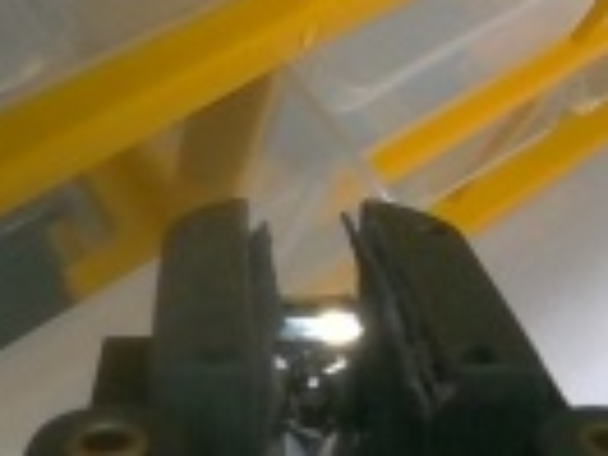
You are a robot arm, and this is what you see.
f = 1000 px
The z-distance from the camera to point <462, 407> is 7.7 centimetres.
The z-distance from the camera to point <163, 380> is 7.9 centimetres.
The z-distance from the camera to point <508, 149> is 33.0 centimetres.
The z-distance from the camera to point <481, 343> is 8.2 centimetres.
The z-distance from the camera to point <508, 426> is 7.8 centimetres.
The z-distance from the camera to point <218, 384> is 7.9 centimetres.
